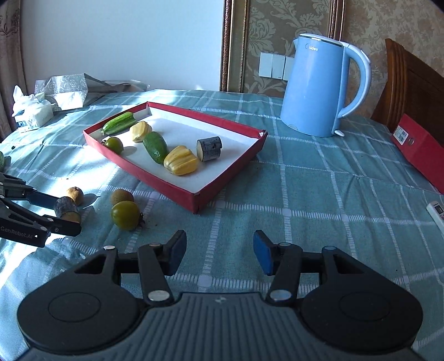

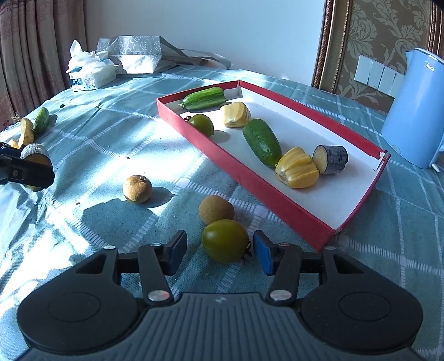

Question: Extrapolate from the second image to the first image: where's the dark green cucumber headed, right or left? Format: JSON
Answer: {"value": "left"}

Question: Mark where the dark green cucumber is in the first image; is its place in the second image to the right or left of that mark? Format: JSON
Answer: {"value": "right"}

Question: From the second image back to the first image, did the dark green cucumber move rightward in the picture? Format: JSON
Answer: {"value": "no"}

